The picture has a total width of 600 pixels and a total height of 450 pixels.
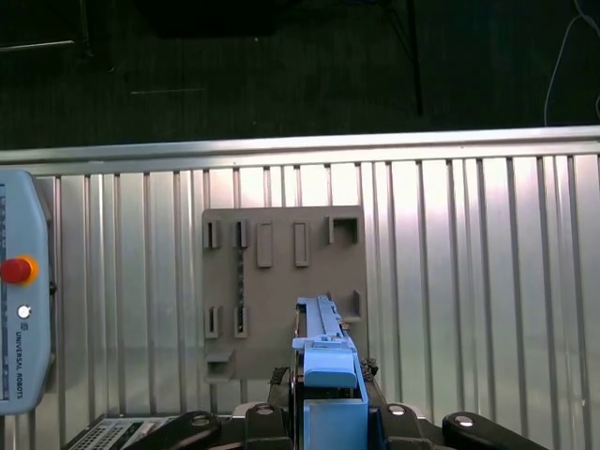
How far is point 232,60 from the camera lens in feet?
4.25

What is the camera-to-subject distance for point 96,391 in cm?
47.5

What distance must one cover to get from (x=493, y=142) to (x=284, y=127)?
0.89 metres

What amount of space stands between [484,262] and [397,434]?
43.3cm

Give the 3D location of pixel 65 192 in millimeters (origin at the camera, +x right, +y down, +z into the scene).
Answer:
(-307, -49, 485)

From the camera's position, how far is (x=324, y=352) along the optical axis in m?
0.14

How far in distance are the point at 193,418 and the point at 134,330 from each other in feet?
1.38

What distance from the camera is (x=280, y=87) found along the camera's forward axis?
4.231 feet

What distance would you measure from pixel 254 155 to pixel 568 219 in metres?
0.42

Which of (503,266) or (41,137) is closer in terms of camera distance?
(503,266)

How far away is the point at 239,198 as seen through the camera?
482 millimetres

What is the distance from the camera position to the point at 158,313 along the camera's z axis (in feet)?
1.57

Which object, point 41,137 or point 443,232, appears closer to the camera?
point 443,232

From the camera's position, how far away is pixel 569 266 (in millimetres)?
476

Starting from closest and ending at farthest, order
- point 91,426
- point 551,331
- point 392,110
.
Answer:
point 91,426 < point 551,331 < point 392,110

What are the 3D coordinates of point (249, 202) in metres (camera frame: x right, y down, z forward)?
(-0.063, -0.036, 0.481)

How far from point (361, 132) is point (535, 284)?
35.73 inches

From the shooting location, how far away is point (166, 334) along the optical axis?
47.6 cm

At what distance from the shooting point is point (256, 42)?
4.254ft

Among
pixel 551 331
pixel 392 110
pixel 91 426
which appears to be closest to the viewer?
pixel 91 426

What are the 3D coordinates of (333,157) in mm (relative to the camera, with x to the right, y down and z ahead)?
(45, -94, 483)

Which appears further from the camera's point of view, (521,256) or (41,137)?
(41,137)

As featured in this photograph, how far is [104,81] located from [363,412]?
148.7 centimetres
